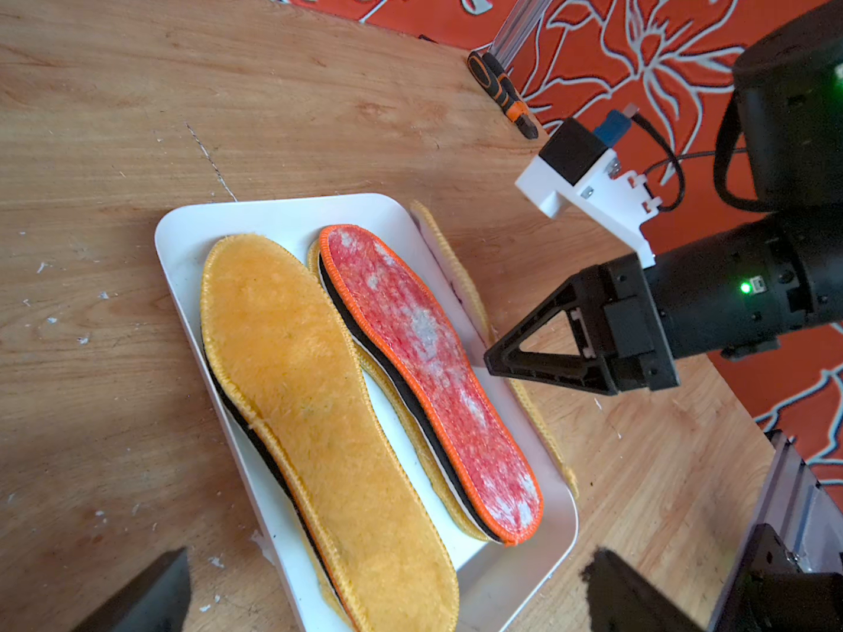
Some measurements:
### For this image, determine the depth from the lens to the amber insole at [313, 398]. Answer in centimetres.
approximately 21.4 cm

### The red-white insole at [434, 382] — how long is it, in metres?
approximately 0.236 m

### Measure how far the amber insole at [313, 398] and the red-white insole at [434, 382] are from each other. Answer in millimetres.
approximately 92 mm

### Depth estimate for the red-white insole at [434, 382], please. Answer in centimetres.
approximately 27.0 cm

